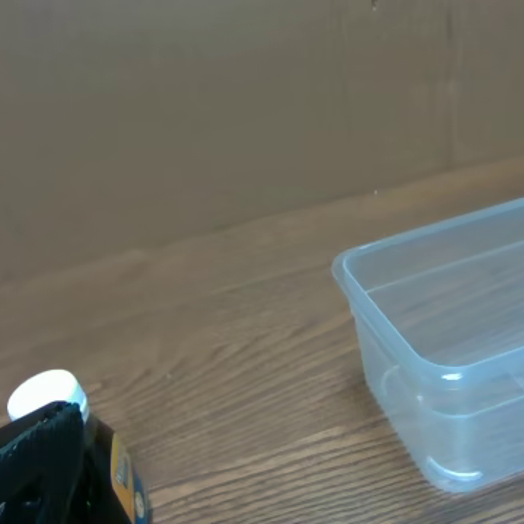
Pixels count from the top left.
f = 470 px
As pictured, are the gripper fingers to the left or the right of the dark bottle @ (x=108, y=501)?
right
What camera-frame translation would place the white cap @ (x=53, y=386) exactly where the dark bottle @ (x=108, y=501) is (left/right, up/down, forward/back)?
right 0.7 inches, down 2.4 inches and forward 0.6 inches
